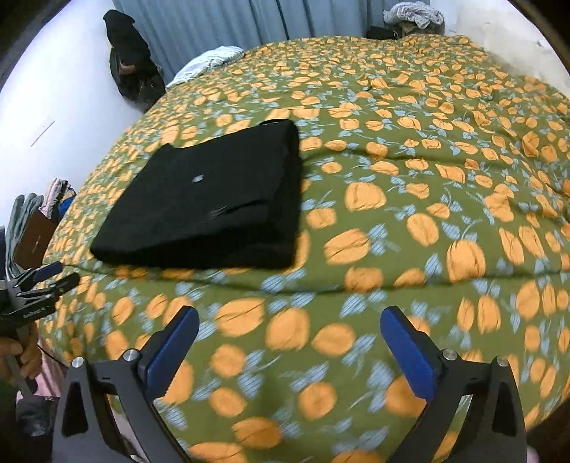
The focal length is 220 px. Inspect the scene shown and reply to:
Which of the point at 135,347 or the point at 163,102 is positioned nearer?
the point at 135,347

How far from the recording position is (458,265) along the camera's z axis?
0.16 metres

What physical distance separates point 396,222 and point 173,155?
379mm

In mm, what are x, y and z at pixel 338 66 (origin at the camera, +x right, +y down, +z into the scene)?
(172, -613, 557)

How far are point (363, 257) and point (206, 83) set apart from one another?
3.233 feet

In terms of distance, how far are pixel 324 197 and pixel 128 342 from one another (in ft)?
0.94

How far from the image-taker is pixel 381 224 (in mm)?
205

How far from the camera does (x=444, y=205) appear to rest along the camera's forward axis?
0.20 m

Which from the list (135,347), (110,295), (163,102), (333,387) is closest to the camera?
(333,387)

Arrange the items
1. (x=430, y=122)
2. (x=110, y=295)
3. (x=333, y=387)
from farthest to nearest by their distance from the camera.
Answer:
(x=430, y=122) > (x=110, y=295) > (x=333, y=387)

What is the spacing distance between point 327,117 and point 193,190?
0.26m

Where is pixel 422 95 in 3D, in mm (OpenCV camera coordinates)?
(320, -357, 361)

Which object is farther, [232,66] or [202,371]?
[232,66]

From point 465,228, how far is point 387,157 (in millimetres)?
162

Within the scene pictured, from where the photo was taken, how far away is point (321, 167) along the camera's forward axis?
0.28 metres

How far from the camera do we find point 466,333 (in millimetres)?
131

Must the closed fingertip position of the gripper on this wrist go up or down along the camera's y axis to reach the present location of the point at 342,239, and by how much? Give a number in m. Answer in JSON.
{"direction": "up", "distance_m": 0.041}

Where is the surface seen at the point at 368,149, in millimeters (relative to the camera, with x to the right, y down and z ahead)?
(118, -141, 289)

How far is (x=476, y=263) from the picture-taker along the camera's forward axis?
0.15 m

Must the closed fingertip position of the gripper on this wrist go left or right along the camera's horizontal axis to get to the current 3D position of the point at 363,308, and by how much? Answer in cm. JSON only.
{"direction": "right", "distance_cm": 6.2}

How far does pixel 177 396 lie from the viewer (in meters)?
0.15

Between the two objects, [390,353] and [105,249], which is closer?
[390,353]

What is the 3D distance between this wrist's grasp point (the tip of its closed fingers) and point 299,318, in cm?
5.7

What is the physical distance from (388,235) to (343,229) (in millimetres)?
45

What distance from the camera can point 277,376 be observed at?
6.00 inches

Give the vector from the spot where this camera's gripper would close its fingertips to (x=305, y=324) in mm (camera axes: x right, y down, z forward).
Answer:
(13, 30, 45)

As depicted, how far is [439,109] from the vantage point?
0.32 m
